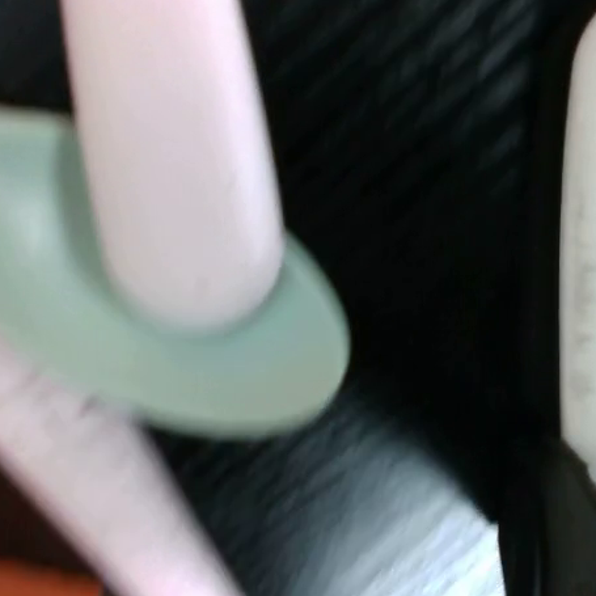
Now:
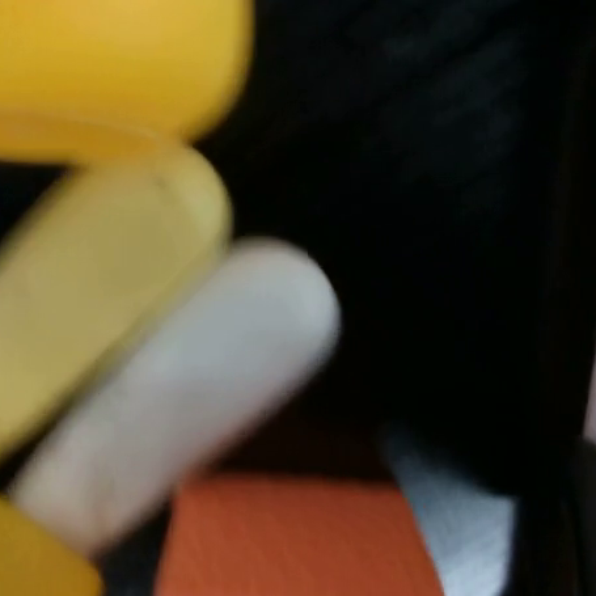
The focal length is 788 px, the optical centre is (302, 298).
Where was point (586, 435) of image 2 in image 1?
on the gripper
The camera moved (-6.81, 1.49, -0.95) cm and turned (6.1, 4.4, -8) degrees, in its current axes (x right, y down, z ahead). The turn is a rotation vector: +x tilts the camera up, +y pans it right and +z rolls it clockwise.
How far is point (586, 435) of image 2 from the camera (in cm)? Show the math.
Same point in image 1: it moves with the camera, so can't triangulate
Estimated depth ≈ 11.8 cm
